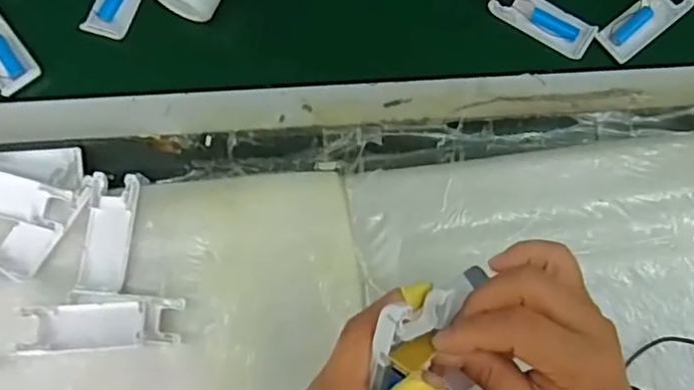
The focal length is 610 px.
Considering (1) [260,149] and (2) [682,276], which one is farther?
(1) [260,149]

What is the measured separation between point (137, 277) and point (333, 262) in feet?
0.563

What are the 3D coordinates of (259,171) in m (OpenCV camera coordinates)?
(-0.077, -0.022, 0.594)

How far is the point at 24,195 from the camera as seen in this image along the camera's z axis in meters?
0.595

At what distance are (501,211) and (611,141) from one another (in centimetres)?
12.6

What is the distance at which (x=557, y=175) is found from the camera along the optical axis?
21.53 inches

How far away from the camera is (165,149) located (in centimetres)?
60.6

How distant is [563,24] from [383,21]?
186 millimetres

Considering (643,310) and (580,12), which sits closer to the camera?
(643,310)

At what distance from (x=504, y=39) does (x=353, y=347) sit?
41.6 centimetres

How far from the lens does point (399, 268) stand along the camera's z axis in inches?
21.62

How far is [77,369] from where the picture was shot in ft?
1.892

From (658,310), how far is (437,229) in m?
0.209

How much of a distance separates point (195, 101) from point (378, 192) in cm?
19.9

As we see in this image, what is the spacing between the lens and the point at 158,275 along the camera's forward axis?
22.66 inches

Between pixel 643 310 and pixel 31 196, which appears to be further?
pixel 31 196

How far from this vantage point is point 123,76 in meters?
0.644

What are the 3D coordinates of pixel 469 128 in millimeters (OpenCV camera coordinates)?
(119, -63, 571)

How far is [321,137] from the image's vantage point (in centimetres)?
58.9

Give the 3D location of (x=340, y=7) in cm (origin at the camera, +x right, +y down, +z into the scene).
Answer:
(-0.3, -19.5, 64.4)

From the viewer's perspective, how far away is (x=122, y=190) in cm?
59.3
